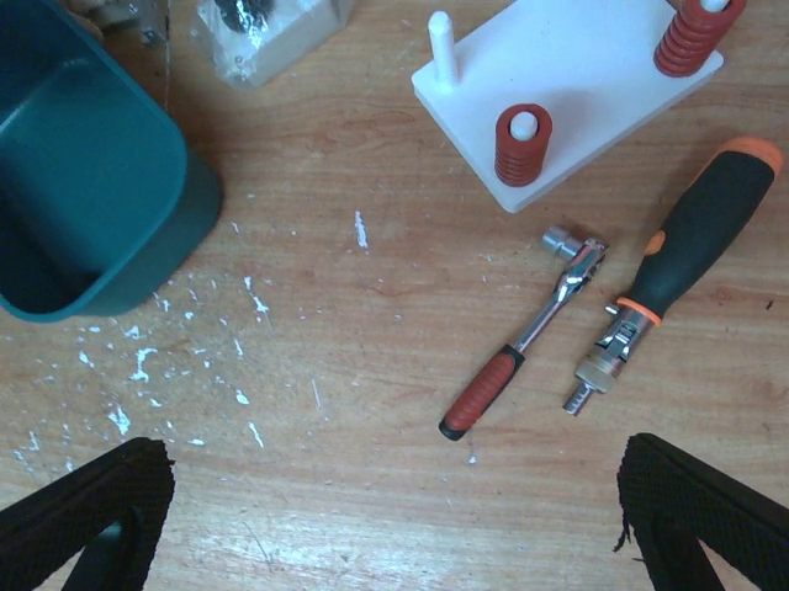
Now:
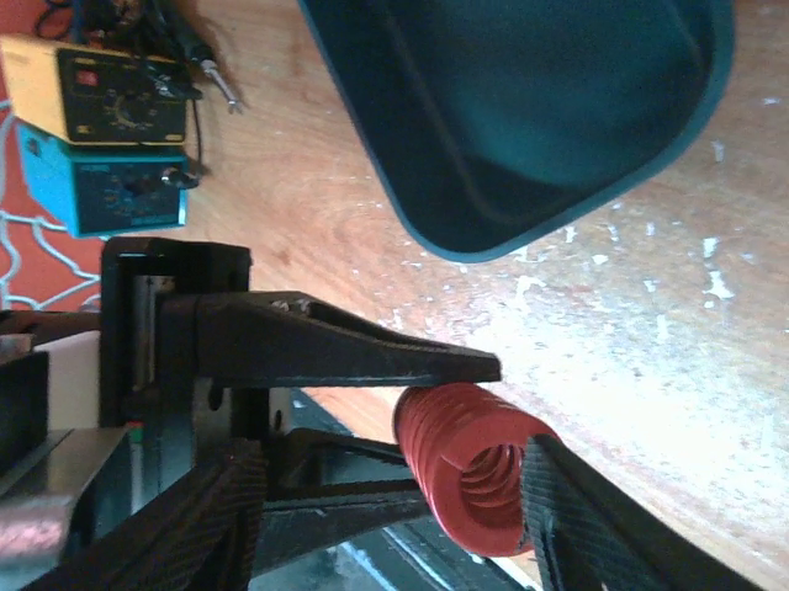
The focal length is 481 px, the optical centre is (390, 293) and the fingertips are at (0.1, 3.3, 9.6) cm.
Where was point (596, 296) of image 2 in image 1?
[193, 343]
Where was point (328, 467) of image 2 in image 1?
out of view
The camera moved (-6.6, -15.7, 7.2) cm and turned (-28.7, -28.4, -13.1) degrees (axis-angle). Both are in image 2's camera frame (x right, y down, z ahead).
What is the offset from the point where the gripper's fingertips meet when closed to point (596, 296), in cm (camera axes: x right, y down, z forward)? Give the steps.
Same point in image 1: (193, 343)
Lens distortion: small
Corrected for the turn = (193, 343) rotated by (28.7, 28.4, 13.1) degrees = (462, 73)
Parallax in y = 73 - 296 = -223 px
Pixels from centre = 73 - 293 = -220 px
Depth = (focal length * move down - pixels from centre * move ahead) / parallax = (481 * (-15.7) - (-220) * 7.2) / (-223) = (-7551.7 - (-1584)) / (-223) = -5967.7 / (-223) = 26.8 cm
Right of the camera = (x - centre x) * depth / focal length = (596 - 390) * 26.8 / 481 = 11.5 cm
Down from the camera = (y - centre y) * depth / focal length = (296 - 293) * 26.8 / 481 = 0.2 cm
From the fingertips = (right, down, depth) - fingertips = (11.5, 0.2, 26.8) - (0.1, 3.3, 9.6) = (11.4, -3.1, 17.2) cm
Is that point where the fingertips would close? no
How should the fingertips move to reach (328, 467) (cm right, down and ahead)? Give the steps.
Same point in image 1: out of view, so can't triangulate
Estimated depth: about 16.2 cm
Right of the camera = (x - centre x) * depth / focal length = (328 - 390) * 16.2 / 481 = -2.1 cm
Down from the camera = (y - centre y) * depth / focal length = (467 - 293) * 16.2 / 481 = 5.9 cm
From the fingertips = (right, down, depth) - fingertips = (-2.1, 5.9, 16.2) - (0.1, 3.3, 9.6) = (-2.2, 2.6, 6.6) cm
Is that point where the fingertips would close? no
